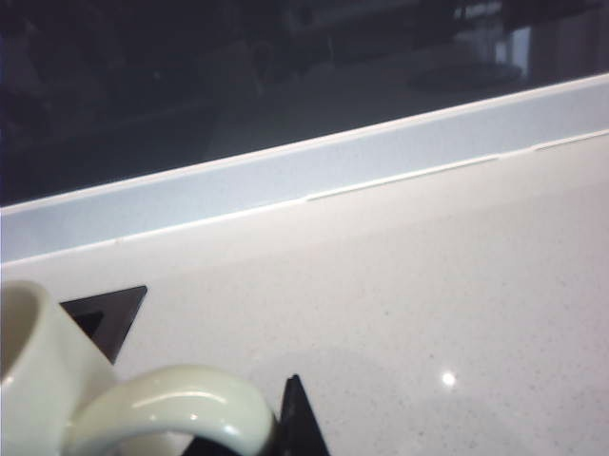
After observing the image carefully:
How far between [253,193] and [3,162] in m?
0.244

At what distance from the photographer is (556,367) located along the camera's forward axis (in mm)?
204

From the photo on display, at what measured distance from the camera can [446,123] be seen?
407 mm

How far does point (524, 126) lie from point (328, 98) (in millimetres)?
188

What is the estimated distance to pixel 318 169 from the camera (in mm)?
416

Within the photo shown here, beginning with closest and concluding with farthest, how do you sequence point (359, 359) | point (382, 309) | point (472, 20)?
1. point (359, 359)
2. point (382, 309)
3. point (472, 20)

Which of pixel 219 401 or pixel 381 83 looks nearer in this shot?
pixel 219 401

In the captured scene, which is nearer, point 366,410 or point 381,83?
point 366,410

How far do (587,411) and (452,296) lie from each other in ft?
0.310

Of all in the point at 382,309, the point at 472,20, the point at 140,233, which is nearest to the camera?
the point at 382,309

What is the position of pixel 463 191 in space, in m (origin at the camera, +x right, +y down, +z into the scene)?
(0.137, -0.031, 0.386)

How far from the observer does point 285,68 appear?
15.75 inches

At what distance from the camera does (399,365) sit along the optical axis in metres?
0.224

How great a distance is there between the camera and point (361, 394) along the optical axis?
0.212m

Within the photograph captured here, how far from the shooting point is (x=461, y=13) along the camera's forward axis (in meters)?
0.389

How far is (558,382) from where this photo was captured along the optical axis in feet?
0.647

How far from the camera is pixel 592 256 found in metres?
0.271

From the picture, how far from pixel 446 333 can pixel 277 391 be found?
0.096 m

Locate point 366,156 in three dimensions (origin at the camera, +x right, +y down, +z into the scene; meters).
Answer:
(0.054, -0.068, 0.414)

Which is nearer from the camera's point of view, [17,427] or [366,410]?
[17,427]

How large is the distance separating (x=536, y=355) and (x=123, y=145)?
385mm

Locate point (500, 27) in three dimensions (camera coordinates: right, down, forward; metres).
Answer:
(0.174, -0.182, 0.396)

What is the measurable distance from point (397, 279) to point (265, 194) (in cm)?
18.1
